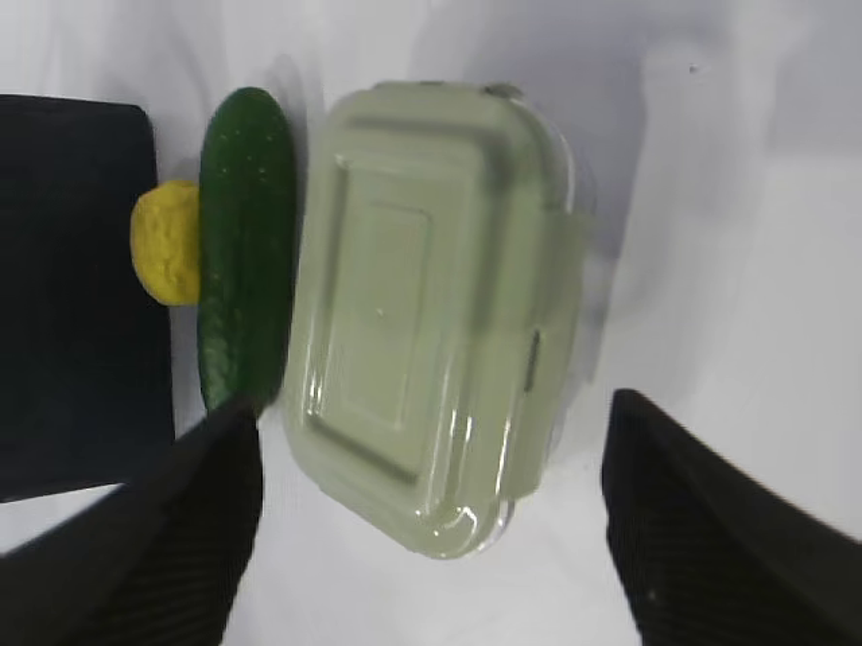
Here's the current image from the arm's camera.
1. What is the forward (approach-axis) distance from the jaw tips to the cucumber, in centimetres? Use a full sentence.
In the pointing direction, the distance still to close between the jaws and the cucumber is 20.8cm.
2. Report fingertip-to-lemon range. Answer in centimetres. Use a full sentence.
Distance from the claw tips to the lemon is estimated at 27.2cm.
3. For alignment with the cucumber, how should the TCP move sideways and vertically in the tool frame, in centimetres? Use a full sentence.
In the wrist camera view, aligning the jaws with the cucumber takes a move of 7.9cm left and 0.6cm up.
